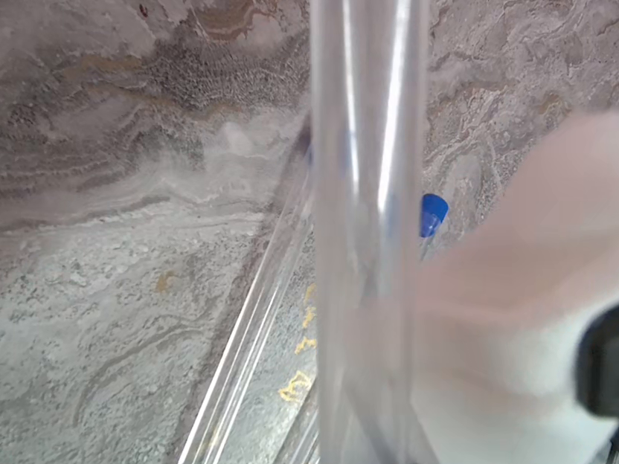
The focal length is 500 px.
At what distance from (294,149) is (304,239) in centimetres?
4.1

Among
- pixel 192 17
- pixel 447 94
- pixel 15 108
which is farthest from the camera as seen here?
pixel 447 94

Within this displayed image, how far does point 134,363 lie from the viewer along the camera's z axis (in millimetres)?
204

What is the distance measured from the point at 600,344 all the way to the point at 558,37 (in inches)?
14.46

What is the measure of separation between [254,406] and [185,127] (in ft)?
0.38

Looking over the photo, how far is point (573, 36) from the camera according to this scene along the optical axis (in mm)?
366

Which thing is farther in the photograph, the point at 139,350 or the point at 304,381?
the point at 304,381

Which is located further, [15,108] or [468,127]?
[468,127]

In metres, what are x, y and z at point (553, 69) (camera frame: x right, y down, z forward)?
(0.181, -0.113, 0.349)

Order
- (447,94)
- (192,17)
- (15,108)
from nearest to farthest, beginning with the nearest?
(15,108) → (192,17) → (447,94)

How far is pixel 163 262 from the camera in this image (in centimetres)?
21.2

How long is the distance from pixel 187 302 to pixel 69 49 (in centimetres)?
10.3

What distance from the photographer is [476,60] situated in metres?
0.31

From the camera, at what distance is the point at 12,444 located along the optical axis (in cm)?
18.4

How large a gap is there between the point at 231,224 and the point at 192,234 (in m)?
0.02

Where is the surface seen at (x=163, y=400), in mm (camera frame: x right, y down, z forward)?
(-56, 62, 207)

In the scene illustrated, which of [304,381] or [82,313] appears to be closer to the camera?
[82,313]

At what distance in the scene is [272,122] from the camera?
0.787 ft

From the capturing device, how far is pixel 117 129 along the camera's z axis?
0.683 ft

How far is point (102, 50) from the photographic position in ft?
0.68

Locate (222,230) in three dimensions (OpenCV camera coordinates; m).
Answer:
(-0.036, -0.001, 0.224)

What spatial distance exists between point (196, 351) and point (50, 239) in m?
0.07

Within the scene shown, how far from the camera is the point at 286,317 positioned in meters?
0.23
